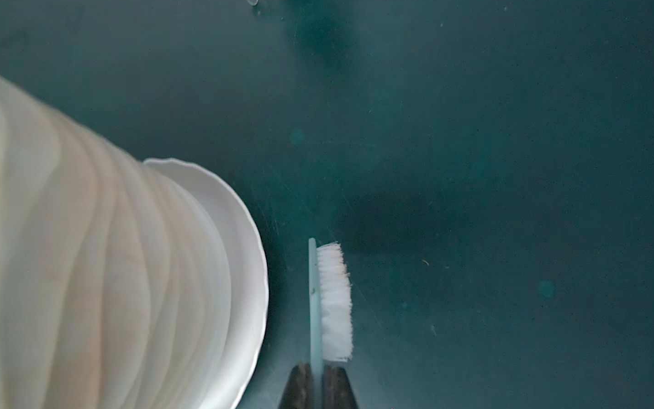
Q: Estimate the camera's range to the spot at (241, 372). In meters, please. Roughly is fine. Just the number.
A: 0.21
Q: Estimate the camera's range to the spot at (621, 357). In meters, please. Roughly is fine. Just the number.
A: 0.20
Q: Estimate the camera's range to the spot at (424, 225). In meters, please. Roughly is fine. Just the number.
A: 0.23
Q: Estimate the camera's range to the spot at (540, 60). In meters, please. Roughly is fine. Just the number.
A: 0.26
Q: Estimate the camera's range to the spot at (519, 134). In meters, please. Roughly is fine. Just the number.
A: 0.25
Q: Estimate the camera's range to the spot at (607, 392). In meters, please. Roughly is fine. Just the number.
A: 0.19
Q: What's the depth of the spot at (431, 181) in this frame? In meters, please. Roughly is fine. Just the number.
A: 0.24
